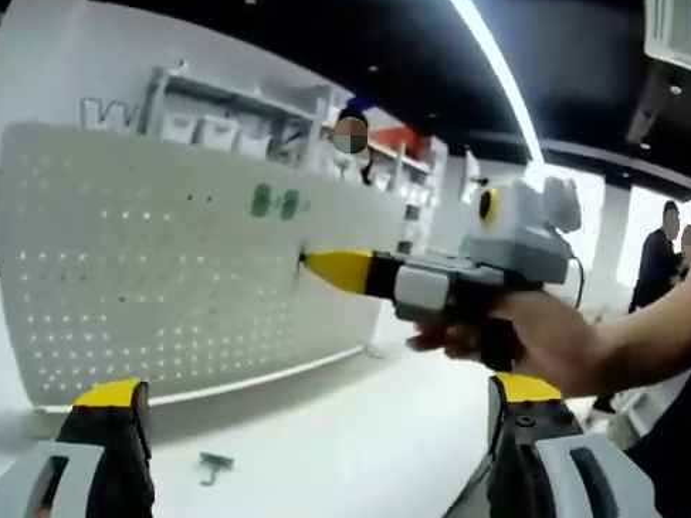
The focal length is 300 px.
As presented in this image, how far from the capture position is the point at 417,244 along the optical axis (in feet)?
15.815

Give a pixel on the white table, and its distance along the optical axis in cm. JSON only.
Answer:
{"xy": [325, 461], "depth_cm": 34.7}

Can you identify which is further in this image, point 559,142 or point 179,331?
point 559,142

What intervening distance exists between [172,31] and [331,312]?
2.965 metres

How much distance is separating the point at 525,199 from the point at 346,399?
0.459 meters

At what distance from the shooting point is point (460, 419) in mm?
488

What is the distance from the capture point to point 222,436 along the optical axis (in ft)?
1.120

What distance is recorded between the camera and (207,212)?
342 millimetres

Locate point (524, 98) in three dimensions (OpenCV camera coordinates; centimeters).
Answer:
(224.4, -188.0, 282.5)

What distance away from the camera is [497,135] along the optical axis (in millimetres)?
4234

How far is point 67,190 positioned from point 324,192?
37.0 centimetres

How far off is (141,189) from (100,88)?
2615 millimetres

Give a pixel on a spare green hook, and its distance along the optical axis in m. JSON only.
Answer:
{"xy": [212, 466], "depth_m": 0.284}

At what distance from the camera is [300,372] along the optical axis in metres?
0.557

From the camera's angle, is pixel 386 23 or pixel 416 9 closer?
pixel 416 9

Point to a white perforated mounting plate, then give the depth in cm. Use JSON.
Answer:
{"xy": [169, 277], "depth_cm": 32.6}

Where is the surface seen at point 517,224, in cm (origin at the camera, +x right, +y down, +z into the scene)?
(10.3, -1.9, 15.9)

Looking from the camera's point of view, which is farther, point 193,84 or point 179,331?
point 193,84

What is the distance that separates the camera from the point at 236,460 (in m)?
0.308

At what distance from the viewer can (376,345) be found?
743 millimetres
